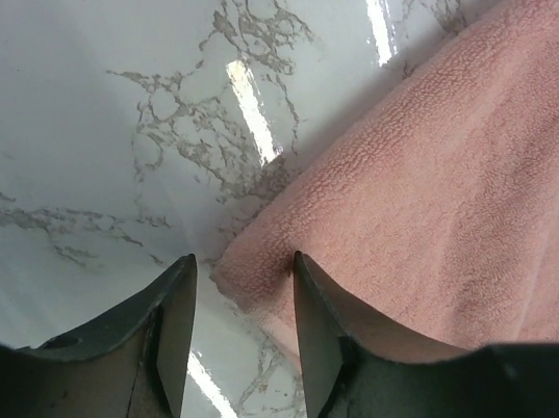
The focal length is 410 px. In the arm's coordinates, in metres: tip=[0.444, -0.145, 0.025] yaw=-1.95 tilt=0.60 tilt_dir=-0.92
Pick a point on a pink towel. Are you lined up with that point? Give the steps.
Pink towel: at (436, 210)
Spot straight below the gripper: (242, 260)
Error right in the picture ≈ 0.086 m
Error up in the picture ≈ 0.008 m
Picture right, in the arm's axes = (cos(yaw), sin(yaw)) = (cos(-1.95), sin(-1.95)) = (-0.370, -0.929)
Picture up, in the arm's axes = (-sin(yaw), cos(yaw)) = (0.929, -0.370)
Move = error right × picture right + error up × picture up = 0.086 × (-0.370, -0.929) + 0.008 × (0.929, -0.370) = (-0.024, -0.083) m
Target = tip + move = (0.444, -0.145) + (-0.024, -0.083) = (0.420, -0.228) m
Distance to move = √((-0.024)² + (-0.083)²) = 0.086 m
Lined up (within 0.02 m)? 0.086 ≥ 0.02, so no
